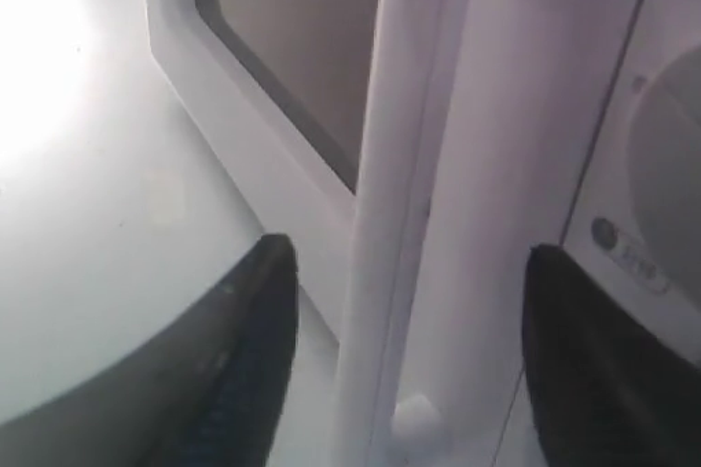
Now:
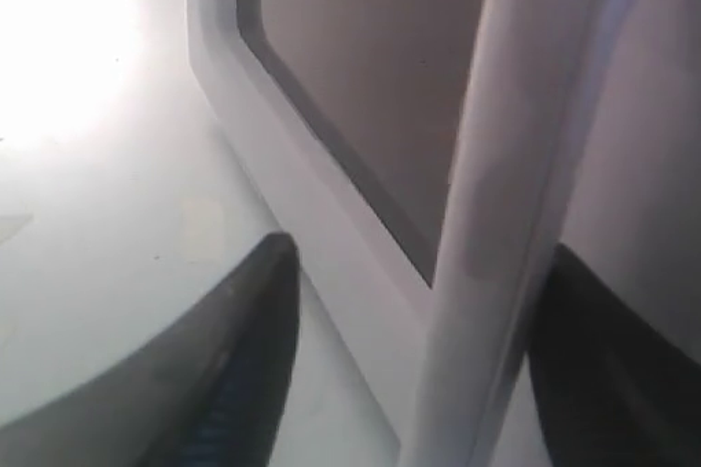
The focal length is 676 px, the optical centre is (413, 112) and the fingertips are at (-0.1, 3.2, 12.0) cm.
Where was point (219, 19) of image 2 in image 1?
[178, 2]
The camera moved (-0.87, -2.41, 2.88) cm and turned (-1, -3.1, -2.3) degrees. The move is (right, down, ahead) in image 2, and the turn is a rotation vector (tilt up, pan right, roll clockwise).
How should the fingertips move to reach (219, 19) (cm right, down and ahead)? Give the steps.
Same point in image 1: (178, 2)
Lens distortion: small
Corrected for the turn = (178, 2) rotated by (1, 3.1, 2.3) degrees = (222, -17)
Parallax in y = -17 - 19 = -36 px
Pixels from centre = -17 - 112 = -129 px
Depth = (focal length * move down - pixels from centre * move ahead) / parallax = (676 * (-2.41) - (-129) * 2.88) / (-36) = (-1629.16 - (-371.52)) / (-36) = -1257.64 / (-36) = 34.9 cm
Right of the camera = (x - centre x) * depth / focal length = (219 - 413) * 34.9 / 676 = -10.0 cm
Down from the camera = (y - centre y) * depth / focal length = (19 - 112) * 34.9 / 676 = -4.8 cm
Offset = (right, down, depth) - fingertips = (-10.0, -4.8, 34.9) - (-0.1, 3.2, 12.0) = (-9.9, -8.0, 22.9) cm
Between the fingers? no
